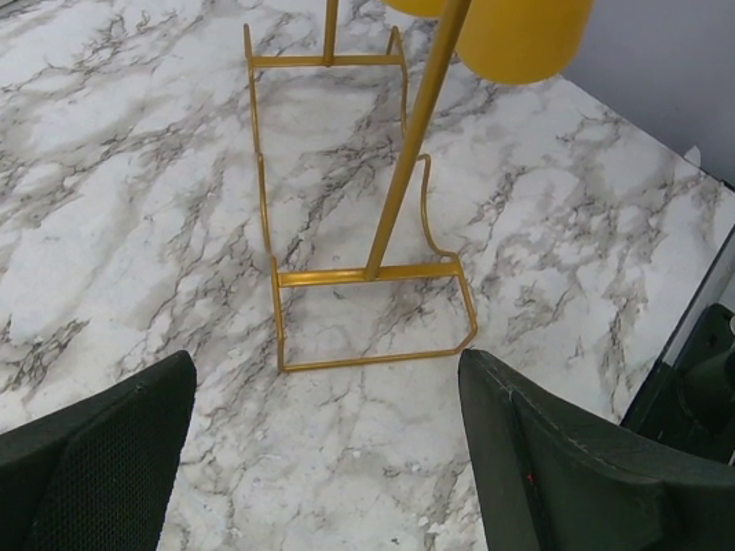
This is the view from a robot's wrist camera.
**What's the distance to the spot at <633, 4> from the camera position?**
589 mm or so.

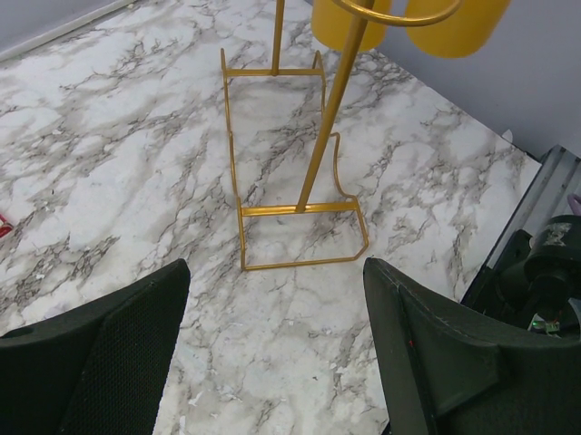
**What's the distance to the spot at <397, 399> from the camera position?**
105 mm or so.

